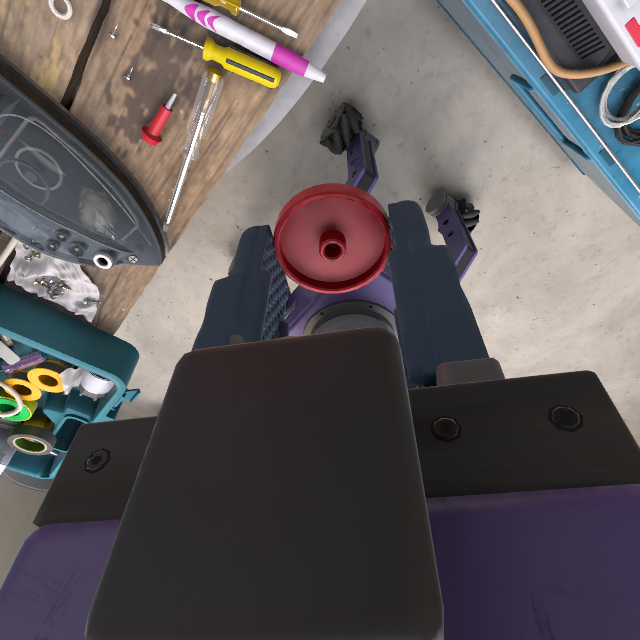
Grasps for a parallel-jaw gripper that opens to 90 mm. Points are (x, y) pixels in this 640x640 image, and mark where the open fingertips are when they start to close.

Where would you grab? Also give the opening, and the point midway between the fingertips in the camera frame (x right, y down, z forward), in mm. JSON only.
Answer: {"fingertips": [[140, 152], [187, 73]], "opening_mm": 83, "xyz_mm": [-132, -172, 358]}

